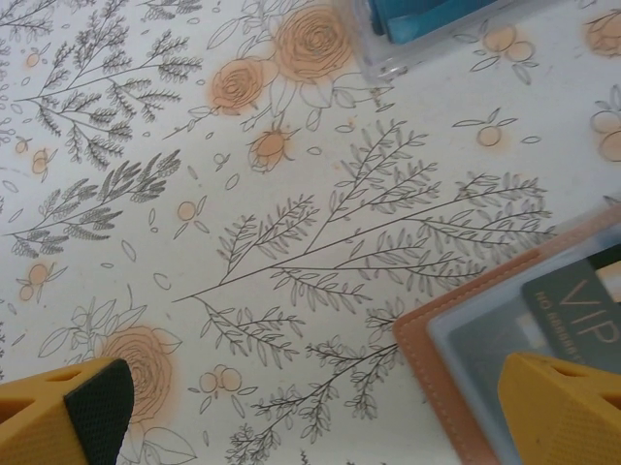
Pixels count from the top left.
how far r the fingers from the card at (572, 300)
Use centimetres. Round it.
Close to 9 cm.

